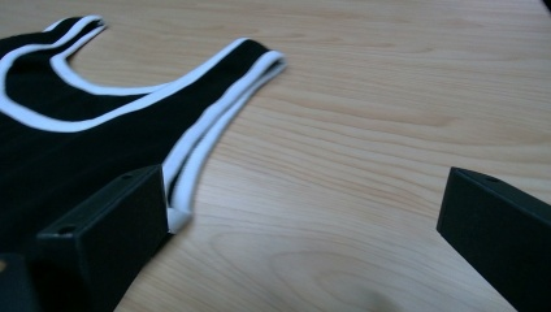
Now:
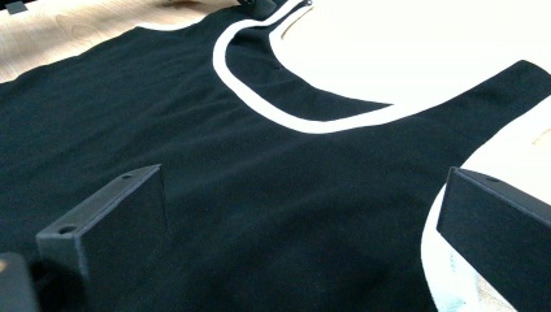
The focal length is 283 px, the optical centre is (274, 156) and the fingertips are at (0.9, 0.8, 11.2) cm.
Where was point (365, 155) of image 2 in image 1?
[124, 134]
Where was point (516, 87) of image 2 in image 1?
[244, 59]
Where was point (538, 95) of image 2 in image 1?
[255, 62]
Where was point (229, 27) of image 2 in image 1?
[5, 56]
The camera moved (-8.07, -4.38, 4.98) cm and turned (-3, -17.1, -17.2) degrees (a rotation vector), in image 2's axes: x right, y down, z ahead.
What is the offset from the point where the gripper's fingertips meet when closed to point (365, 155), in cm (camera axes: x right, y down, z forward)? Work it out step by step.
Same point in image 1: (124, 134)
Lens distortion: small
Without the rotation = (124, 134) rotated by (3, 17.1, 17.2) degrees = (232, 94)
Parallax in x = 232 - 365 = -133 px
Pixels from centre = 232 - 274 = -42 px
Depth = (focal length × move right - pixels from centre × move ahead) / parallax = (283 × (-8.07) - (-42) × 4.98) / (-133) = (-2283.81 - (-209.16)) / (-133) = -2074.65 / (-133) = 15.6 cm
Right of the camera = (x - centre x) × depth / focal length = (365 - 274) × 15.6 / 283 = 5.0 cm
Down from the camera = (y - centre y) × depth / focal length = (155 - 156) × 15.6 / 283 = -0.1 cm
Offset = (right, down, depth) - fingertips = (5.0, -0.1, 15.6) - (0.9, 0.8, 11.2) = (4.1, -0.9, 4.4) cm
Between the fingers? no
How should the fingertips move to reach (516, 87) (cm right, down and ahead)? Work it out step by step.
Same point in image 1: (244, 59)
Lens distortion: small
Without the rotation = (244, 59) rotated by (3, 17.1, 17.2) degrees = (362, 47)
Parallax in x = 362 - 516 = -154 px
Pixels from centre = 362 - 274 = 88 px
Depth = (focal length × move right - pixels from centre × move ahead) / parallax = (283 × (-8.07) - 88 × 4.98) / (-154) = (-2283.81 - 438.24) / (-154) = -2722.05 / (-154) = 17.7 cm
Right of the camera ≈ 15.3 cm
Down from the camera ≈ -4.4 cm
Offset = (right, down, depth) - fingertips = (15.3, -4.4, 17.7) - (0.9, 0.8, 11.2) = (14.4, -5.2, 6.5) cm
Between the fingers? no
